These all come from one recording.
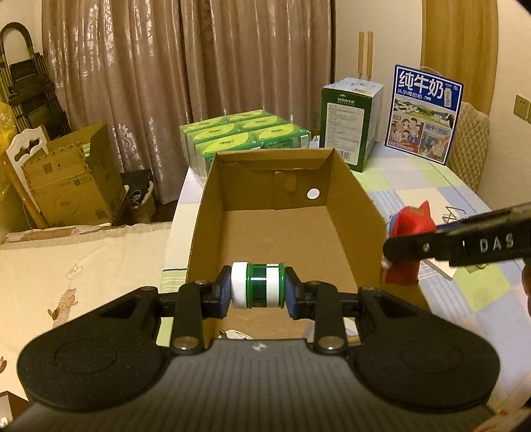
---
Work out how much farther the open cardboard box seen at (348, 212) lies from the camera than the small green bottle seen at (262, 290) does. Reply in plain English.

About 0.236 metres.

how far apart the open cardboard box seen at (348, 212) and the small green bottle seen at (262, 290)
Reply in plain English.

Somewhere around 0.276 metres.

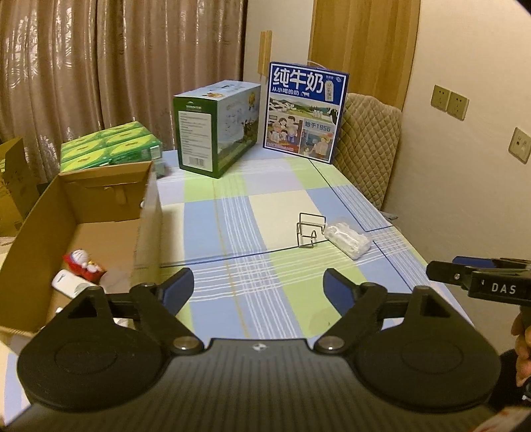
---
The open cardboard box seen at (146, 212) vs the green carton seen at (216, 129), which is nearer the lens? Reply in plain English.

The open cardboard box, it seems.

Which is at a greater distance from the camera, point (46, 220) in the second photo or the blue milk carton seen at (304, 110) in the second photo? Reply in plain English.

The blue milk carton seen at (304, 110) in the second photo is further away.

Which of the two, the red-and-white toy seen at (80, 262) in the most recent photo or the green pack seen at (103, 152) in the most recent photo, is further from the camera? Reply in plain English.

The green pack is deeper.

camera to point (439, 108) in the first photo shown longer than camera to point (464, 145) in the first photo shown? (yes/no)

No.

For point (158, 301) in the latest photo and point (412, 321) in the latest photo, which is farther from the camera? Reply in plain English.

Farther: point (158, 301) in the latest photo

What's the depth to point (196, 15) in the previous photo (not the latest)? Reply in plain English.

Close to 1.015 metres.

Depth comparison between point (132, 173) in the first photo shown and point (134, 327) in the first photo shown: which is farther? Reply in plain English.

It's point (132, 173) in the first photo shown.

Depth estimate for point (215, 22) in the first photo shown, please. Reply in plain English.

I'd say 1.073 metres.

